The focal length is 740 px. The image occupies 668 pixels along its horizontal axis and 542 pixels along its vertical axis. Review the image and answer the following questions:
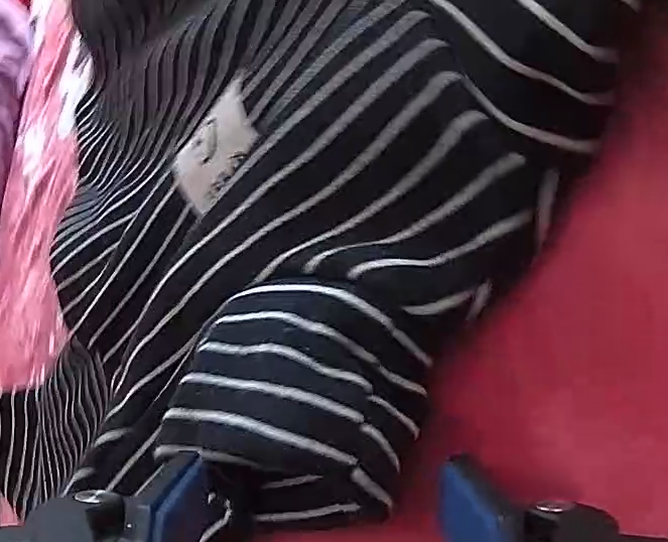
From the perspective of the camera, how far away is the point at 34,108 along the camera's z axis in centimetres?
81.0

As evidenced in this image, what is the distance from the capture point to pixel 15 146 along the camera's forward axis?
0.861m

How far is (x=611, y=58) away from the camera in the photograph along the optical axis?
131mm

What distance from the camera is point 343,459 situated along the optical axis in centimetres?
15.6

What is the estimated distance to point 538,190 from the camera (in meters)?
0.144

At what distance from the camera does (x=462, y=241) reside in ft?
0.512

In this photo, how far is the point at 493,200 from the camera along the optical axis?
15.1cm
